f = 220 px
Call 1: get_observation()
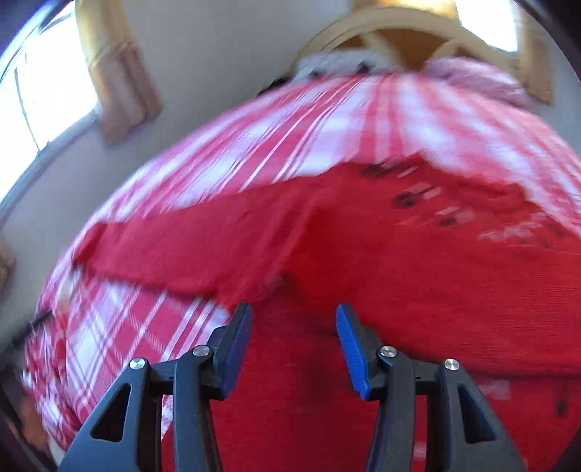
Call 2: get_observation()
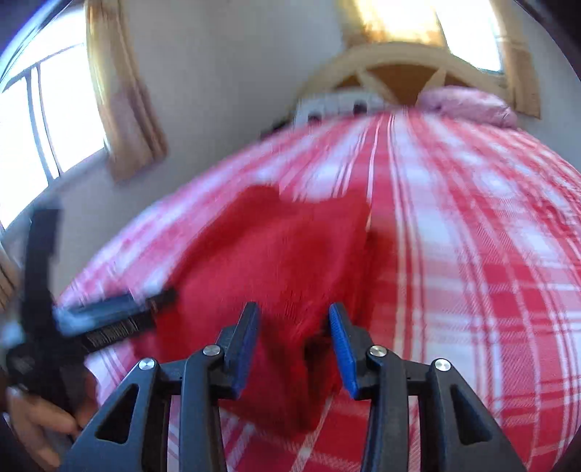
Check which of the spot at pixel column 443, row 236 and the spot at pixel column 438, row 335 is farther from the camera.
the spot at pixel column 443, row 236
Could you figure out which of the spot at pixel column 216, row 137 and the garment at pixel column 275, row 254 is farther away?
the spot at pixel column 216, row 137
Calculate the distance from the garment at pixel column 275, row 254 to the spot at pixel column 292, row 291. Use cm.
4 centimetres
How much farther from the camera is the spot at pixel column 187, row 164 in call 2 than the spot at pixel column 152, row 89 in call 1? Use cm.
51 centimetres
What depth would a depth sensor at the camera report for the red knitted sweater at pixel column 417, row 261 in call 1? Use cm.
14 centimetres
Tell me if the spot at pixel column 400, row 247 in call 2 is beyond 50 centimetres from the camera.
no
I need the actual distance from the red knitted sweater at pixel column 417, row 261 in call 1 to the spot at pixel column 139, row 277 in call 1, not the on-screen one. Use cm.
26 centimetres
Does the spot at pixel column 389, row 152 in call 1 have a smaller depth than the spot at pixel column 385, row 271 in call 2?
no
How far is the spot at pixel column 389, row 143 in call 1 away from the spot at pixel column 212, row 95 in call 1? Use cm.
163 centimetres
